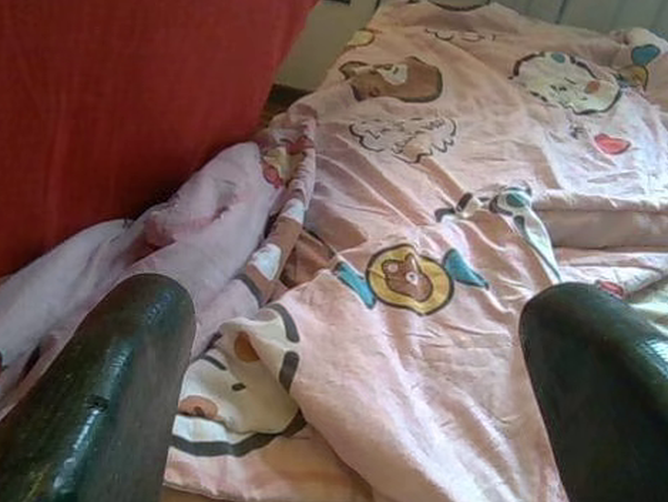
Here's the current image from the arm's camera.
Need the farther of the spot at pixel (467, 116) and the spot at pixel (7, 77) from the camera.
the spot at pixel (467, 116)
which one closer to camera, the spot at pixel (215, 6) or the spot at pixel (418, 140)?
the spot at pixel (215, 6)
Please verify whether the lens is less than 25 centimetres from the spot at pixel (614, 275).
no
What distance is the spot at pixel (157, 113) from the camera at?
44.4 centimetres
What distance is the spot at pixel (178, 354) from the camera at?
9.5 centimetres
